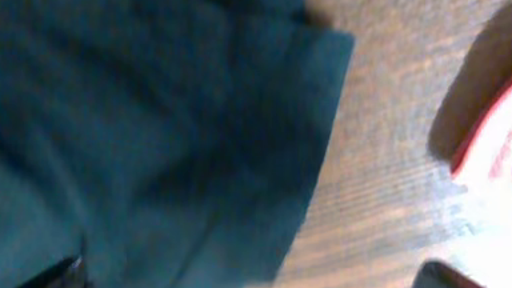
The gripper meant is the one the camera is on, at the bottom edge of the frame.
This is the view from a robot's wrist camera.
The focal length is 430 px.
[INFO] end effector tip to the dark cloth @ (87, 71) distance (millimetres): 95
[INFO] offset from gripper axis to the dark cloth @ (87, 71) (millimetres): 57 to the left, then 25 up
